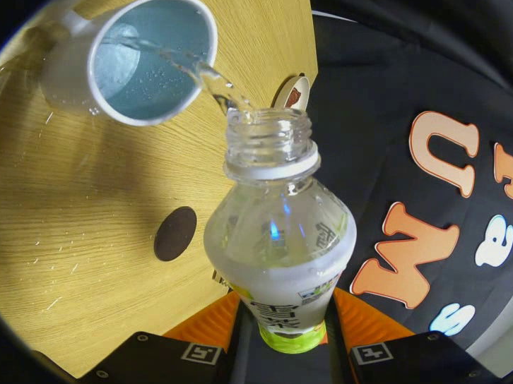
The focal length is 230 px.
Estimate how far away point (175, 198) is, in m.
0.273
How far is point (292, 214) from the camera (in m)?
0.077
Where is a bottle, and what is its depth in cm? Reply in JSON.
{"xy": [279, 238], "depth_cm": 7.5}
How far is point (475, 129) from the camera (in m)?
0.660
